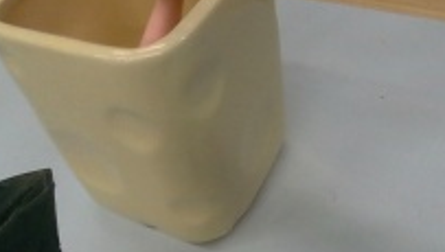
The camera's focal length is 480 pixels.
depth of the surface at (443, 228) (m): 0.20
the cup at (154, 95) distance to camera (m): 0.14
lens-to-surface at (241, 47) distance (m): 0.16
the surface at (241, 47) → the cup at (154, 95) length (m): 0.04
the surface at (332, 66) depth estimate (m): 0.28
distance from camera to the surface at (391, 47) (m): 0.28
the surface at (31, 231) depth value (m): 0.08
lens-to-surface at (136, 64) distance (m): 0.13
